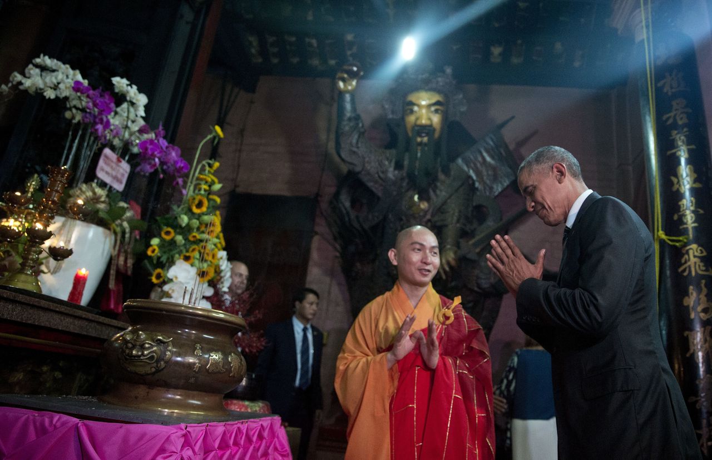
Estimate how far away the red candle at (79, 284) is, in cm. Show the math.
Edges: (82, 268), (73, 303)
Physical span ≈ 14.4 cm
Span in pixels = √((82 − 73)² + (303 − 268)²) = 36 px
Focal length ≈ 480 px
Distance from the camera = focal length × physical span ÷ span in pixels = 480 × 14.4 ÷ 36 = 192.0 cm
